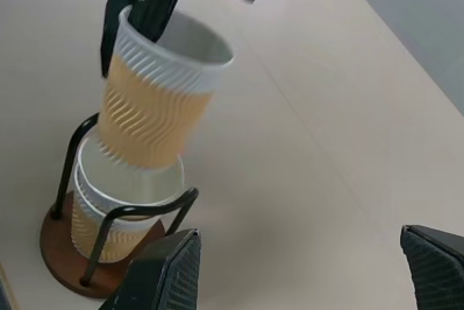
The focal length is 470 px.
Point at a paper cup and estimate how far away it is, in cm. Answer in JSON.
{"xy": [161, 85], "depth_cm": 25.0}
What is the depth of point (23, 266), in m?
0.36
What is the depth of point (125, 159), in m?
0.29
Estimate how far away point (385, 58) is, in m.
0.84
